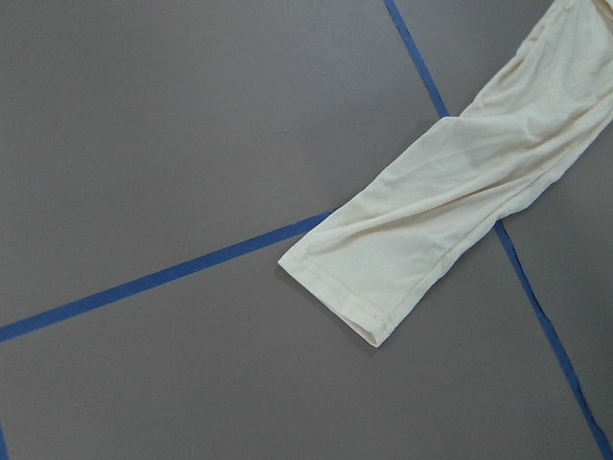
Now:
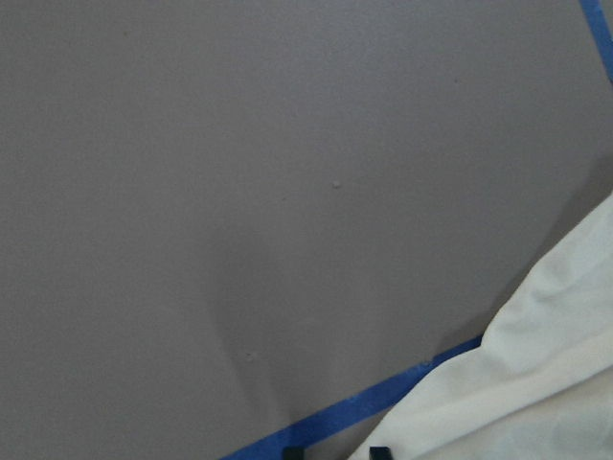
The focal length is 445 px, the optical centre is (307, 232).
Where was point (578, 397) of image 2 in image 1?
[406, 228]
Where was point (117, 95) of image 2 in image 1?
[185, 94]
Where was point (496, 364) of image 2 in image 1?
[362, 211]
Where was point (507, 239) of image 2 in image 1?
[370, 157]
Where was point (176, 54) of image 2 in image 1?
[211, 77]
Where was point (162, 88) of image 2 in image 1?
[205, 91]
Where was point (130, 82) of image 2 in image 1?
[191, 89]
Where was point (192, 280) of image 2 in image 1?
[217, 170]
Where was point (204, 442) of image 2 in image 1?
[223, 238]
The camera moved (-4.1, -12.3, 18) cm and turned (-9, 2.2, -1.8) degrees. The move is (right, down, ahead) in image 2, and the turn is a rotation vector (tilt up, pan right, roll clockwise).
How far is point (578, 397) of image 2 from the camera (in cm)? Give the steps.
Match in image 1: (406, 228)
Lens distortion: small
Without the rotation = (406, 228) rotated by (9, -2.2, 1.8) degrees = (391, 161)
Parallax in y = 161 − 397 = -236 px
Pixels from centre = 161 − 232 = -71 px
Depth = (focal length × move down − pixels from centre × move ahead) ÷ parallax = (445 × (-12.3) − (-71) × 18) ÷ (-236) = (-5473.5 − (-1278)) ÷ (-236) = -4195.5 ÷ (-236) = 17.8 cm
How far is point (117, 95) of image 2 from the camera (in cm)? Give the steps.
Match in image 1: (185, 94)
Lens distortion: small
Without the rotation = (185, 94) rotated by (9, -2.2, 1.8) degrees = (164, 6)
Parallax in y = 6 − 95 = -89 px
Pixels from centre = 6 − 232 = -226 px
Depth = (focal length × move down − pixels from centre × move ahead) ÷ parallax = (445 × (-12.3) − (-226) × 18) ÷ (-89) = (-5473.5 − (-4068)) ÷ (-89) = -1405.5 ÷ (-89) = 15.8 cm
